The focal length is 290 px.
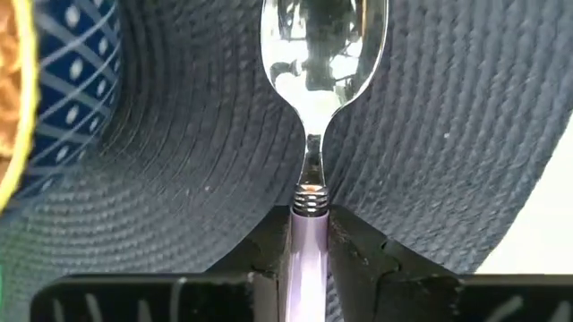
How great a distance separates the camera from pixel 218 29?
97 mm

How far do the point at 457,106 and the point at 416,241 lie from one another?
0.052m

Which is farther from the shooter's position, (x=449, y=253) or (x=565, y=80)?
(x=449, y=253)

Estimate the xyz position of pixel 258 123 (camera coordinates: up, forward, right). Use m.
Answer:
(0.014, 0.104, -0.009)

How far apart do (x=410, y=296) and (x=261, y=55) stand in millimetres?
82

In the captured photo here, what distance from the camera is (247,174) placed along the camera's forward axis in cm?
11.2

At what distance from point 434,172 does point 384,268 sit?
0.187ft

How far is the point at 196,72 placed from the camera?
0.102 meters

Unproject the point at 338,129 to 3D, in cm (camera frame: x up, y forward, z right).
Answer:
(1.2, 10.3, 1.9)

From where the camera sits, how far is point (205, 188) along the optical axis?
116 mm

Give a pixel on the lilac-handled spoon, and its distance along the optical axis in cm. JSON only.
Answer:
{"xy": [314, 116], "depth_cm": 9.1}

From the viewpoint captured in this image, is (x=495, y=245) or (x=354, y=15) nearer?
(x=354, y=15)

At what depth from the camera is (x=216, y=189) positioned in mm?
115

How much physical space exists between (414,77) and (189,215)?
0.326 feet

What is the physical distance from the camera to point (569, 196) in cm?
10.7

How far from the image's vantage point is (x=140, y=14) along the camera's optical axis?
0.097 meters

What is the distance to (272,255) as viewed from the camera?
67 millimetres
